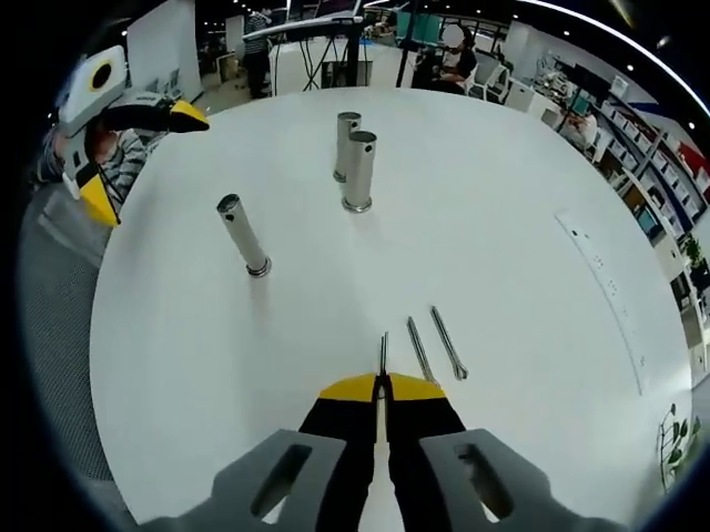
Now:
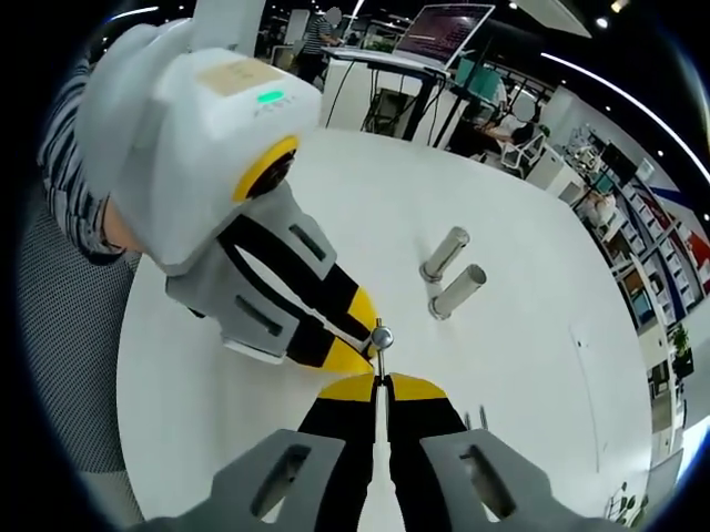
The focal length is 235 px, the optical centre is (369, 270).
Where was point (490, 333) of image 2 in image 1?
[435, 219]
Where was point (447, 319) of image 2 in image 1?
[370, 211]
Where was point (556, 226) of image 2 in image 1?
[521, 131]
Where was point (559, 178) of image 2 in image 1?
[534, 106]
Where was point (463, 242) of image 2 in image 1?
[352, 122]
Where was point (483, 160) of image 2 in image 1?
hidden
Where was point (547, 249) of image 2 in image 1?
[510, 147]
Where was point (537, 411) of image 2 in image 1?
[534, 311]
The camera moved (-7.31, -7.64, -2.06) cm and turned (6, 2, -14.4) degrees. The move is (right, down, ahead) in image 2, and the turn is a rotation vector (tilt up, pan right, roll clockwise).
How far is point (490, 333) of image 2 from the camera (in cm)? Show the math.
In image 1: (435, 219)
Lens distortion: too large to triangulate
Depth ≈ 22.3 cm
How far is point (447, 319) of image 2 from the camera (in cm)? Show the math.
In image 1: (370, 211)
Lens distortion: small
With the camera's turn undone = (370, 211) rotated by (-6, -2, 14.4) degrees = (373, 237)
Shift in y = 237 − 319 = -82 px
Pixels from centre = 237 − 270 = -33 px
Depth = (focal length × move down − pixels from centre × move ahead) / shift = (235 × (-7.64) − (-33) × (-2.06)) / (-82) = (-1795.4 − 67.98) / (-82) = -1863.38 / (-82) = 22.7 cm
